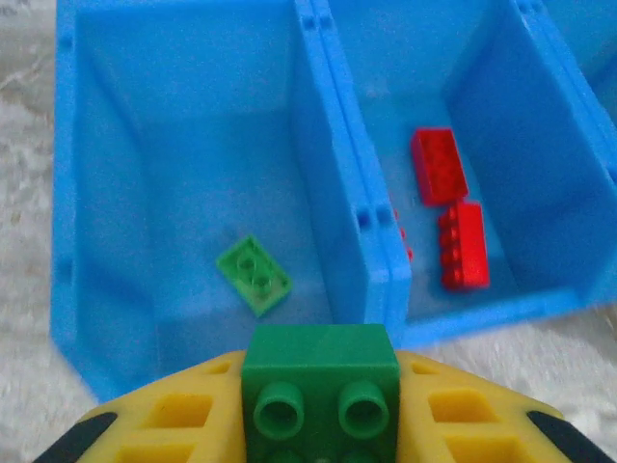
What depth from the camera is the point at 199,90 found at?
0.297m

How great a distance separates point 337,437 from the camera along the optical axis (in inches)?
2.86

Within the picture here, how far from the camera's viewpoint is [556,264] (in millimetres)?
259

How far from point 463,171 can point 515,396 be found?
0.272m

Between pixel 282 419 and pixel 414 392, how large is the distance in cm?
2.6

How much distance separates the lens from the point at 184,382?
0.244 feet

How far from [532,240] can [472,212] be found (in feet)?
0.154

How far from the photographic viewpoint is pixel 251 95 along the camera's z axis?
0.314 m

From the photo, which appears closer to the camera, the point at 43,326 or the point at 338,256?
the point at 338,256

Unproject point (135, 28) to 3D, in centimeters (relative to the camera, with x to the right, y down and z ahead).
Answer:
(-11.3, -13.0, 23.8)

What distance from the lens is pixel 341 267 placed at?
0.746ft

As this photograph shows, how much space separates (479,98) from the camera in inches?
12.38

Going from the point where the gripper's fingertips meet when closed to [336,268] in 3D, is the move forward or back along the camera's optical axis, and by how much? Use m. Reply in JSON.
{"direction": "forward", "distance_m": 0.149}

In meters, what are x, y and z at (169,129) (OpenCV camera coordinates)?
(-0.122, -0.087, 0.319)

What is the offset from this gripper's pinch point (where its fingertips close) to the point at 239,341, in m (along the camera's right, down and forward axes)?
(-0.053, 0.043, 0.174)

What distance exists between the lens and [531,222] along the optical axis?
0.277m

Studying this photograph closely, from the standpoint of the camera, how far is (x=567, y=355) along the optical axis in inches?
11.42

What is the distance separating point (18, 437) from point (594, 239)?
1.246 feet

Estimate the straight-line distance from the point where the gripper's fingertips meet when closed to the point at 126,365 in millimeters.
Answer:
150

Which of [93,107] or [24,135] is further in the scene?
[24,135]

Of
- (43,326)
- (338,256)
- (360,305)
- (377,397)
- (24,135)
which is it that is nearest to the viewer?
(377,397)

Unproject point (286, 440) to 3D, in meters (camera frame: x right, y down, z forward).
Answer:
(-0.005, 0.040, 0.073)

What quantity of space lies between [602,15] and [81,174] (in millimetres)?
411

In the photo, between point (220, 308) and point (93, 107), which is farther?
point (220, 308)

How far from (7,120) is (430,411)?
395 mm

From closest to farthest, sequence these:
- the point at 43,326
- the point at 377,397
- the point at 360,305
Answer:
the point at 377,397, the point at 360,305, the point at 43,326

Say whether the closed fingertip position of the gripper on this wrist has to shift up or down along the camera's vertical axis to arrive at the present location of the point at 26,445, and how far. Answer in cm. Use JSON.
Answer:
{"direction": "down", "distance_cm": 9.9}
